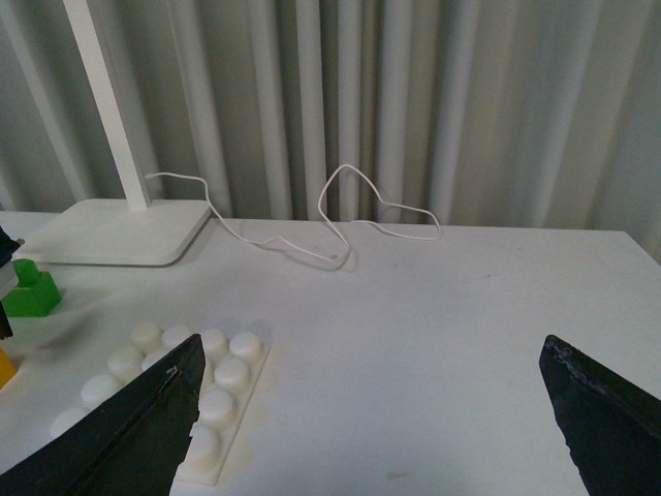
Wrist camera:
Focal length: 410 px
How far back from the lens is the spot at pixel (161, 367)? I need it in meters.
0.084 meters
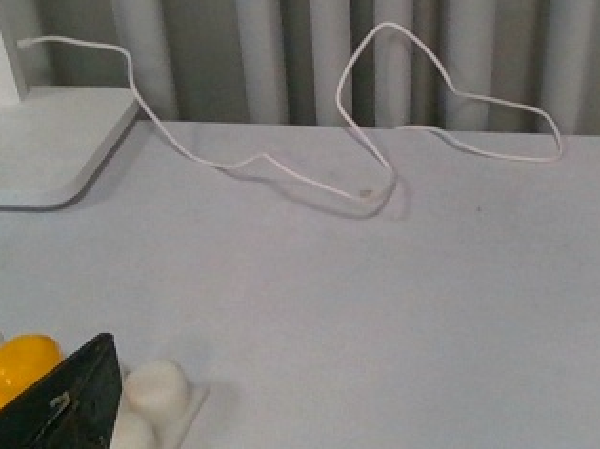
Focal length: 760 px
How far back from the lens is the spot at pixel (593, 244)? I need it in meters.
0.439 meters
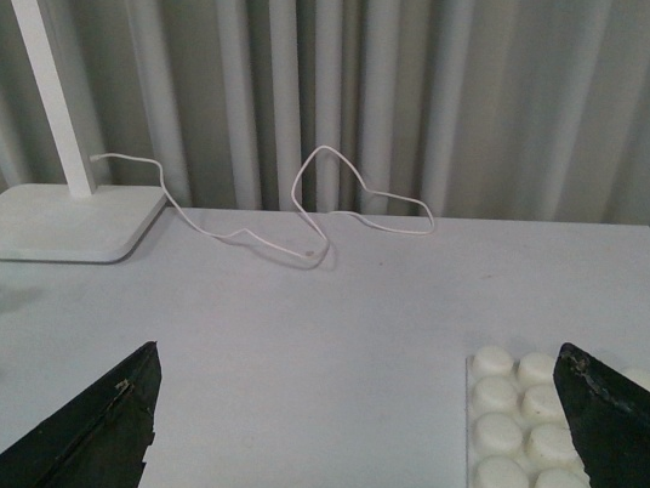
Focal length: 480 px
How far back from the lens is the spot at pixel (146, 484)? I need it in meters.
0.284 meters
